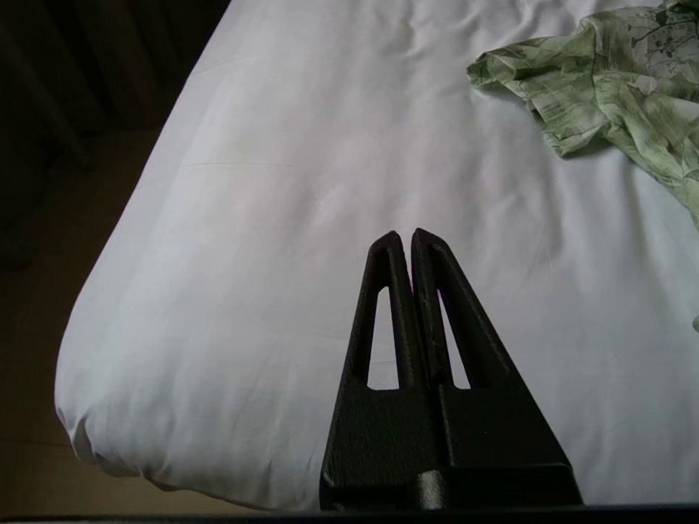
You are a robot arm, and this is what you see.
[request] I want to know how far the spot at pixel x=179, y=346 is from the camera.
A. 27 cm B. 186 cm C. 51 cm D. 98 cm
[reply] A
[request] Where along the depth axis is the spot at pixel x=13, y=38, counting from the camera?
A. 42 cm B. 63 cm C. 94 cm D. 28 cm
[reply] C
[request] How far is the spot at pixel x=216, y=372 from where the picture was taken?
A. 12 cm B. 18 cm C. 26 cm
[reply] C
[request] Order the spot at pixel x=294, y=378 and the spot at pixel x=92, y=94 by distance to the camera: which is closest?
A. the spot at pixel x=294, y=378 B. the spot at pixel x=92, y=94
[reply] A
